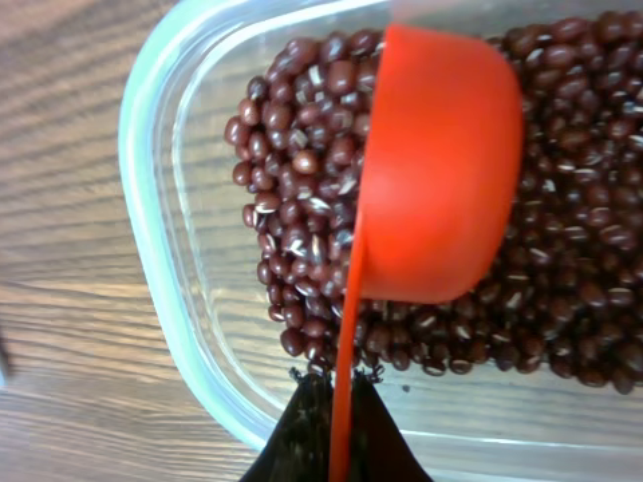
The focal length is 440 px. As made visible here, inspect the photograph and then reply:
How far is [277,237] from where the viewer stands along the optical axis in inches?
5.09

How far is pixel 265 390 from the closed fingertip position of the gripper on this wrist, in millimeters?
119

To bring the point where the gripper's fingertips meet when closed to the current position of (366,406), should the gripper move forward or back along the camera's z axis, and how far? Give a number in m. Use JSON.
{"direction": "back", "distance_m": 0.019}

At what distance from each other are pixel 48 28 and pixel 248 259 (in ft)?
0.398

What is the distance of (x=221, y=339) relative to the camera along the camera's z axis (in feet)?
0.664

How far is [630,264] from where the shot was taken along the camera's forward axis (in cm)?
10.6

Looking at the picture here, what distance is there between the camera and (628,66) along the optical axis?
0.101 meters

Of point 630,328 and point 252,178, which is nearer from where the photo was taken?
point 630,328

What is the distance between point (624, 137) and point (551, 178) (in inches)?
0.79

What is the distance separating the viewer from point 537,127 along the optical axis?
0.381 ft

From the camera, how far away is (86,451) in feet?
0.859

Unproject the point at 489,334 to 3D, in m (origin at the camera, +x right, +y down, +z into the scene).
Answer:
(0.048, 0.026, 0.121)

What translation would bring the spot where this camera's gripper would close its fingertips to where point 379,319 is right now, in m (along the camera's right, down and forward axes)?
(0.012, -0.011, 0.034)

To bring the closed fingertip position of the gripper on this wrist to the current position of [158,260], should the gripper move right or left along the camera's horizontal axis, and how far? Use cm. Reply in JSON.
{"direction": "left", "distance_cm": 4.4}

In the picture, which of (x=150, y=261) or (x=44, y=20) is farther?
(x=44, y=20)

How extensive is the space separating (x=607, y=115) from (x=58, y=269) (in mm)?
237

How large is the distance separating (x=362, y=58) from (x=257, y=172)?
0.142 ft

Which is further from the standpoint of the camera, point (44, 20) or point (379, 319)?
point (44, 20)

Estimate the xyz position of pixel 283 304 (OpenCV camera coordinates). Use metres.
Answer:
(-0.011, 0.020, 0.135)

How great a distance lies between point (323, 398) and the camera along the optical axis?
7.9 cm

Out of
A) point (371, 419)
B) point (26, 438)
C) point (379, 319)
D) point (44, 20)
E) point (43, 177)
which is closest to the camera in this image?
point (371, 419)

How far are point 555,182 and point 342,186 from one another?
0.191 feet

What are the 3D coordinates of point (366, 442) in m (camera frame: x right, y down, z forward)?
(0.007, 0.030, 0.064)

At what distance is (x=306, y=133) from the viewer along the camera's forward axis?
0.123m

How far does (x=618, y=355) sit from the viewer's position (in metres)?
0.105

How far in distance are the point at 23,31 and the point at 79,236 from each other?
0.088m

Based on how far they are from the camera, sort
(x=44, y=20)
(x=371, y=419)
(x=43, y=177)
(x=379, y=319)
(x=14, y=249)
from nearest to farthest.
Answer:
1. (x=371, y=419)
2. (x=379, y=319)
3. (x=44, y=20)
4. (x=43, y=177)
5. (x=14, y=249)
